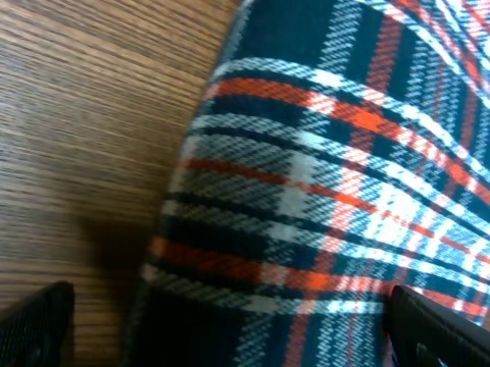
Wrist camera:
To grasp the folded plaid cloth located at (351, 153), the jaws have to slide right.
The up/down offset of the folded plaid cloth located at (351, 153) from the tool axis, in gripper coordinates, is 0.044 meters up.
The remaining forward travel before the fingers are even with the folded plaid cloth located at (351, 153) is 0.005 meters.
